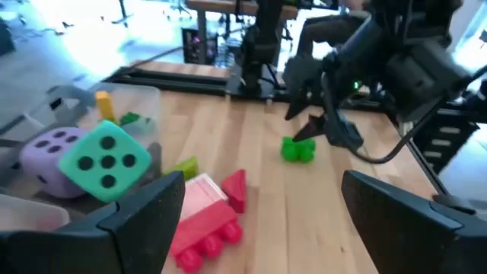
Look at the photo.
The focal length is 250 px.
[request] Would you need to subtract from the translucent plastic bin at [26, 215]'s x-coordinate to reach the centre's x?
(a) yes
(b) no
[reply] b
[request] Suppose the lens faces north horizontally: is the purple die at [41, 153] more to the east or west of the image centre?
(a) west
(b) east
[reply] a
